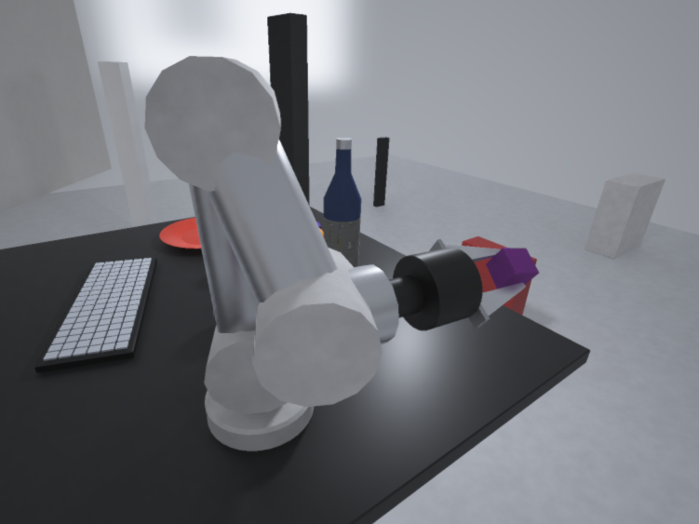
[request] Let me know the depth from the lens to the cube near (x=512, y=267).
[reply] about 48.0 cm
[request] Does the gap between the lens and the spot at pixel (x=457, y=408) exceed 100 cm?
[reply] no
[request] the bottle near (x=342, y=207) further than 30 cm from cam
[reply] yes
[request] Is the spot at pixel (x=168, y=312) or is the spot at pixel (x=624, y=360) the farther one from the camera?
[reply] the spot at pixel (x=624, y=360)
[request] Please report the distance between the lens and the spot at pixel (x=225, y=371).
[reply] about 43.5 cm
